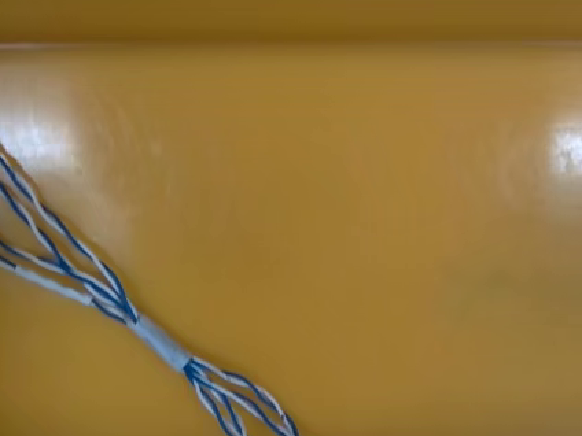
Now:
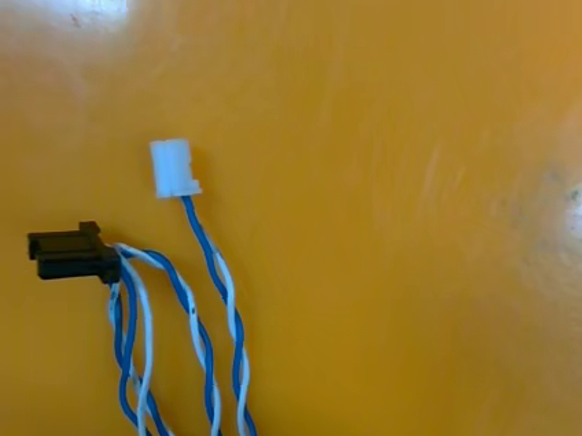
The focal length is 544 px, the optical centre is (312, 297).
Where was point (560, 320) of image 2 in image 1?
[490, 341]
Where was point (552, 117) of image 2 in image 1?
[434, 245]
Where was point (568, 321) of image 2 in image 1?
[495, 339]
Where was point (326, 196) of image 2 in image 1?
[337, 336]
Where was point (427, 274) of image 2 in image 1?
[408, 350]
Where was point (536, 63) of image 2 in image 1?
[412, 224]
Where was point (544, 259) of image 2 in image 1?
[466, 315]
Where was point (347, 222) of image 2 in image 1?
[354, 343]
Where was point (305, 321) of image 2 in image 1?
[355, 402]
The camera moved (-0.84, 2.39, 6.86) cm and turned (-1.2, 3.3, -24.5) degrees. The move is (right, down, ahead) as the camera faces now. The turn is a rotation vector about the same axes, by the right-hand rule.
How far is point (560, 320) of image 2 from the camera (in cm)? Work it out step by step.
Same point in image 1: (490, 341)
Lens distortion: small
Corrected for the turn = (490, 341) rotated by (1.2, -3.3, 24.5) degrees = (425, 391)
Parallax in x = 425 - 560 = -135 px
Pixels from centre = 425 - 312 = 113 px
Depth = (focal length * move right - pixels from centre * move ahead) / parallax = (544 * (-0.84) - 113 * 6.86) / (-135) = (-456.96 - 775.18) / (-135) = -1232.14 / (-135) = 9.1 cm
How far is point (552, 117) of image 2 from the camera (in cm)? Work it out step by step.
Same point in image 1: (434, 245)
Lens distortion: small
Corrected for the turn = (434, 245) rotated by (1.2, -3.3, 24.5) degrees = (415, 283)
Parallax in y = 283 - 117 = 166 px
Pixels from centre = 283 - 297 = -14 px
Depth = (focal length * move down - pixels from centre * move ahead) / parallax = (544 * 2.39 - (-14) * 6.86) / 166 = (1300.16 - (-96.04)) / 166 = 1396.2 / 166 = 8.4 cm
